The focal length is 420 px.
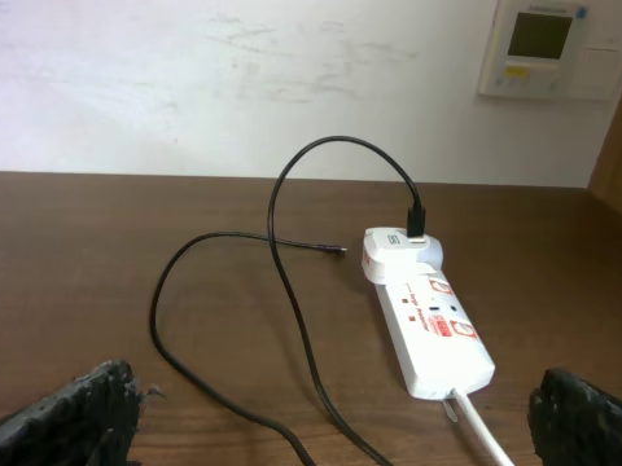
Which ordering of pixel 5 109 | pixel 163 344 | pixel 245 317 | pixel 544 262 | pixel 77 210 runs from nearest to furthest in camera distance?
pixel 163 344 → pixel 245 317 → pixel 544 262 → pixel 77 210 → pixel 5 109

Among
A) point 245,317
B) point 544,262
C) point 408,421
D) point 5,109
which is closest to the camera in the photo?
point 408,421

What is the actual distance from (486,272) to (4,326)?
0.439m

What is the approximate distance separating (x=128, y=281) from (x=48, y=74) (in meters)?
0.313

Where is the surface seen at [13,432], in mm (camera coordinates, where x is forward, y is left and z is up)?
(65, 44, -30)

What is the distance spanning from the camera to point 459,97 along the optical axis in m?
0.586

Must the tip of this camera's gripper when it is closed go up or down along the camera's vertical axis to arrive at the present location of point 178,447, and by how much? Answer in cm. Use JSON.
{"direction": "down", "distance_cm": 9.5}

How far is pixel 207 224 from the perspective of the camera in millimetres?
495

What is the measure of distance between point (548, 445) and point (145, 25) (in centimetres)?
57.4

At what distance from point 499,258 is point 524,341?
13.9 centimetres

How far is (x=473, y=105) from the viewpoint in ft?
1.948

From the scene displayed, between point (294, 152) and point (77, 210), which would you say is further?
point (294, 152)

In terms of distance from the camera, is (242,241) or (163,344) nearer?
(163,344)

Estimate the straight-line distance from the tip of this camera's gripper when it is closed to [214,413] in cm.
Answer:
21.5

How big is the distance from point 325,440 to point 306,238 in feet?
0.820

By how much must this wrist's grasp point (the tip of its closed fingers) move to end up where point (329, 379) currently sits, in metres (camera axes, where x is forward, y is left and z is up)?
(0.214, -0.008, -0.073)

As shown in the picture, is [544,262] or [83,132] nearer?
[544,262]

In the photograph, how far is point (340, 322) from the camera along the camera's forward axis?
36.2cm

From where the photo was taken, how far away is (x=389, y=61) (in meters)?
0.555

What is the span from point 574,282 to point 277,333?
0.324 meters

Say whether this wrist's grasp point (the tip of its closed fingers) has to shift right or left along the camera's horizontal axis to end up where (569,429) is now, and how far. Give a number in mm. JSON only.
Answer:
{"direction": "right", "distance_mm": 44}

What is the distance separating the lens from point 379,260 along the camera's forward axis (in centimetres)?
36.3

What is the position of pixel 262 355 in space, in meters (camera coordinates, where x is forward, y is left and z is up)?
(0.326, 0.036, -0.094)

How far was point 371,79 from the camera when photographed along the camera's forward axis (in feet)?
1.853

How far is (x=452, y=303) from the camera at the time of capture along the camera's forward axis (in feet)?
1.172

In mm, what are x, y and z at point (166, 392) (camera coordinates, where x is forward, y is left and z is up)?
(293, 98, -109)

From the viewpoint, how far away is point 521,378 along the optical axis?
1.033 feet
